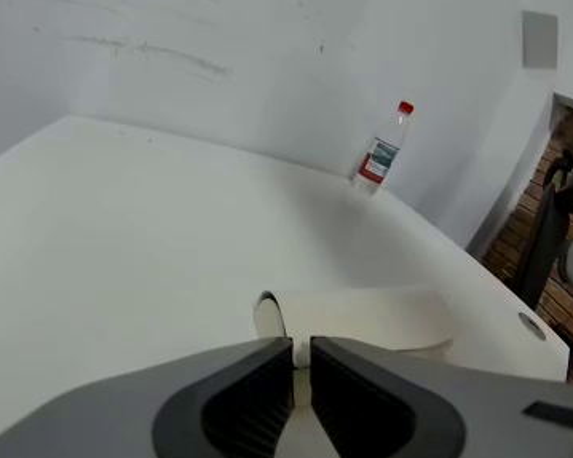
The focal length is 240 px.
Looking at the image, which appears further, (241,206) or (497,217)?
(497,217)

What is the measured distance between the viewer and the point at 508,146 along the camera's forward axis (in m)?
0.700

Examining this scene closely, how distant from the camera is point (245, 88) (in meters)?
0.421

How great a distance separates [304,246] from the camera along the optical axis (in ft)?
0.915

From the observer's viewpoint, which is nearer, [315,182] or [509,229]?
[315,182]

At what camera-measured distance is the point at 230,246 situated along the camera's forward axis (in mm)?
232

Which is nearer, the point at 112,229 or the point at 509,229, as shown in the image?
the point at 112,229

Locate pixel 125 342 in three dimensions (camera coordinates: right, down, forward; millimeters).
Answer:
(-97, 69, 125)

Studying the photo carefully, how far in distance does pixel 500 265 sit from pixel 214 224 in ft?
4.045

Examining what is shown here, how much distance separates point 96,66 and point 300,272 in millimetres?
476

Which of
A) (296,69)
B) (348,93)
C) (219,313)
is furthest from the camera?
(348,93)

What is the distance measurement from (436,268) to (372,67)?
46.2 centimetres

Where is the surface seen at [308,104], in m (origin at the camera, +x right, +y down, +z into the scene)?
(0.047, -0.271, 0.481)

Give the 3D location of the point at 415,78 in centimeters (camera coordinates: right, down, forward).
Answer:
(34.2, -39.8, 52.0)

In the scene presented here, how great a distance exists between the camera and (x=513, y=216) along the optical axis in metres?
0.829

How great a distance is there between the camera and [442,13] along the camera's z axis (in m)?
0.421

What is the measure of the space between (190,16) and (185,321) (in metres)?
0.466

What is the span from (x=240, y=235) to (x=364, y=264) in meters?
0.157

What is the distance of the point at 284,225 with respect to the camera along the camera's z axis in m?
0.301

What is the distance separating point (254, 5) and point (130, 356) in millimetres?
523

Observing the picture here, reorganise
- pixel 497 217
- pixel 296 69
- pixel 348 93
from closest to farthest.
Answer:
pixel 296 69
pixel 348 93
pixel 497 217

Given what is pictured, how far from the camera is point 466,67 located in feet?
1.780

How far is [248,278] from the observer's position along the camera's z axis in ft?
0.679
